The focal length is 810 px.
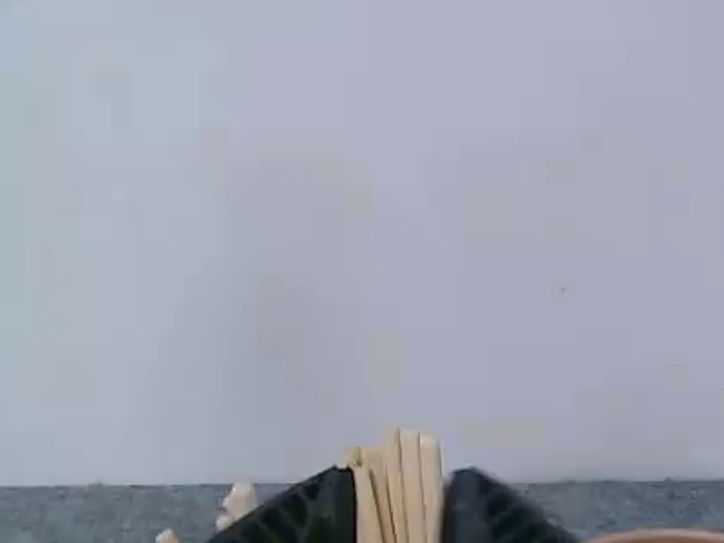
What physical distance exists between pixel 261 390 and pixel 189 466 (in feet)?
0.25

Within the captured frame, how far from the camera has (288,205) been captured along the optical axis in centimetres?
43.9

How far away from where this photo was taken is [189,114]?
0.42 metres

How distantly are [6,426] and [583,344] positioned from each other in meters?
0.35

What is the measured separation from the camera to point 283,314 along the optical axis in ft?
1.53

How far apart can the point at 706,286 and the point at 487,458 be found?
0.16m

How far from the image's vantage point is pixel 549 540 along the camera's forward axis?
0.340 feet

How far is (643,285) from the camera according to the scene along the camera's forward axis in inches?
17.24

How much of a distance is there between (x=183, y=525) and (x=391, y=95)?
271 millimetres

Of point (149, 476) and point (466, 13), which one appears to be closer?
point (466, 13)

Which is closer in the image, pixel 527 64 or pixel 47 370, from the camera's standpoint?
pixel 527 64

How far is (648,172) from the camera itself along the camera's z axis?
413 mm

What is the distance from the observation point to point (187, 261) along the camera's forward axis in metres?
0.46

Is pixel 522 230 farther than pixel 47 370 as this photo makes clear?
No

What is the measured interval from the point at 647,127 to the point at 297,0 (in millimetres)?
180

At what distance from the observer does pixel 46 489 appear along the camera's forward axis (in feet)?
1.69

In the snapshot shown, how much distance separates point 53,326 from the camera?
1.582 feet

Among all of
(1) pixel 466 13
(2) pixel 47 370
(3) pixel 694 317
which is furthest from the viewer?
(2) pixel 47 370

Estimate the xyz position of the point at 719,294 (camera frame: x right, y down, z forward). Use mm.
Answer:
(196, 12, 436)

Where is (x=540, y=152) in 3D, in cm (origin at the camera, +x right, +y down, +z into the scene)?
(9.1, -6.0, 41.5)

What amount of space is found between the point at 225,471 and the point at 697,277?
305mm

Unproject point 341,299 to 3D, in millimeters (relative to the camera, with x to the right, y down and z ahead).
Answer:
(-12, 16, 458)

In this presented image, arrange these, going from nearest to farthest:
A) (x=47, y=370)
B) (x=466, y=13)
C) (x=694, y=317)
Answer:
(x=466, y=13), (x=694, y=317), (x=47, y=370)
